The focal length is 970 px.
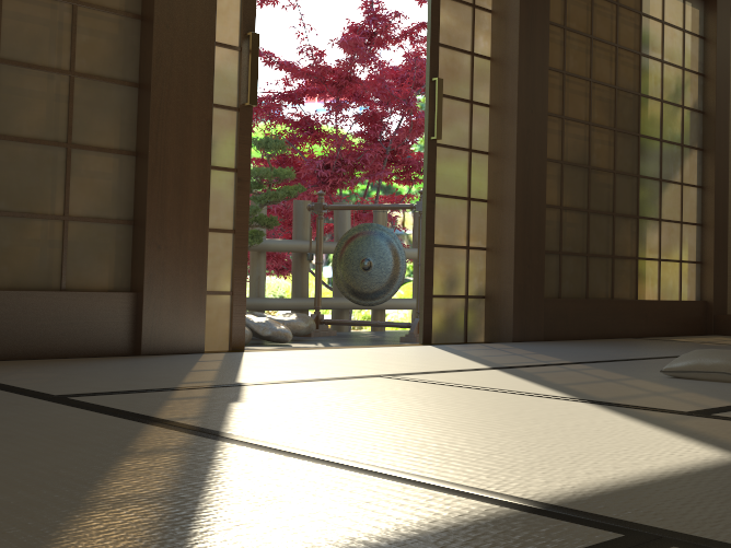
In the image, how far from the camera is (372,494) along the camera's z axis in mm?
1250

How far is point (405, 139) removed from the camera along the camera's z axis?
877 centimetres

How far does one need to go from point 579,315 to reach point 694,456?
3791mm

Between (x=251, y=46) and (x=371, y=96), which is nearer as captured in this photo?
(x=251, y=46)

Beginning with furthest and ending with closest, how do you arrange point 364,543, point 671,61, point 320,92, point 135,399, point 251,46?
point 320,92 → point 671,61 → point 251,46 → point 135,399 → point 364,543

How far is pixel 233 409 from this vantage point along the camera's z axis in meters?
2.06

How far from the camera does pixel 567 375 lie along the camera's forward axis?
9.88 ft

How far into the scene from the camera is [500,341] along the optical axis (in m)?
4.91

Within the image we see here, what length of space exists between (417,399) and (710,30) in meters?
4.91

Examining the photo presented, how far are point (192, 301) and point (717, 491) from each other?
2588mm

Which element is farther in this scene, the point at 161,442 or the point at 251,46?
the point at 251,46

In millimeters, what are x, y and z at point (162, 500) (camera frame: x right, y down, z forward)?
(-245, 274, 1205)

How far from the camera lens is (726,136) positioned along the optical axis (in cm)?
632

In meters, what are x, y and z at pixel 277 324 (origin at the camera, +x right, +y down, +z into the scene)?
(-0.53, 0.30, 5.96)

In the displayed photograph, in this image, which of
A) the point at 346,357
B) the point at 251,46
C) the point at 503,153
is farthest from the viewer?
the point at 503,153

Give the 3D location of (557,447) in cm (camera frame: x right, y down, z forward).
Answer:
(33, 29, 164)

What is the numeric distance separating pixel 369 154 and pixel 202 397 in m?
6.45

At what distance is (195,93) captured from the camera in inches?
143

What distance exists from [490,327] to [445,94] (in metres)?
1.21

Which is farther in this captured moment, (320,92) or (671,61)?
(320,92)

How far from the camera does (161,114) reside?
3.53 m

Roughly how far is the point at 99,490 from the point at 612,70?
4.91 meters

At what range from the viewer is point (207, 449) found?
157 cm
